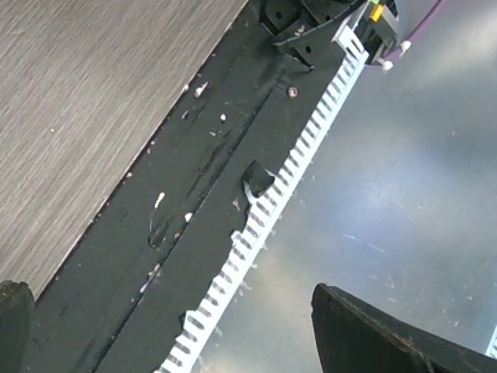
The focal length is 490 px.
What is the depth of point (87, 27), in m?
0.34
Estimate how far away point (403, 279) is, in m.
0.49
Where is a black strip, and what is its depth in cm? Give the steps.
Location: (144, 265)
Edges: (95, 221), (205, 289)
Span in pixels = √((205 − 95)² + (289 − 221)²) = 129 px
True span ≈ 10.0 cm
Distance from the camera = focal length × true span ÷ span in pixels = 490 × 10.0 ÷ 129 = 38.0 cm
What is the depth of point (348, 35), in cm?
45.8
